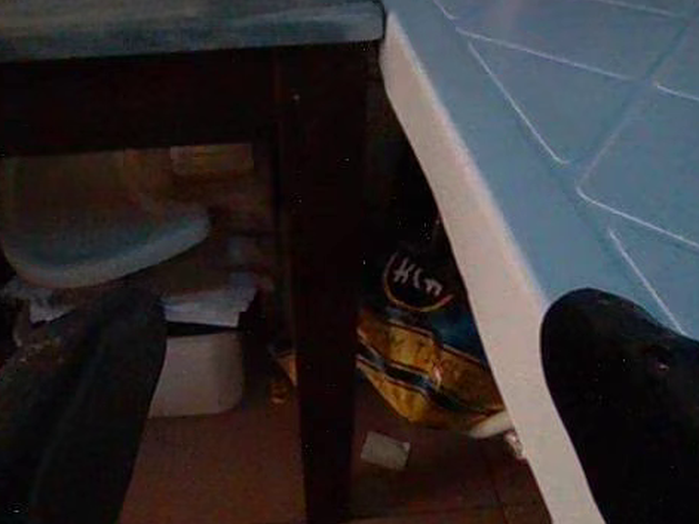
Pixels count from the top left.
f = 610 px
How far away from the viewer does pixel (76, 405) sit? Roughly is fine.
=> 3in
Estimate the distance that separates pixel (86, 434) and pixel (304, 515). Roughly is fine.
=> 33in
Taking 6in as the threshold, is pixel (89, 434) beyond it from the camera?
=> no
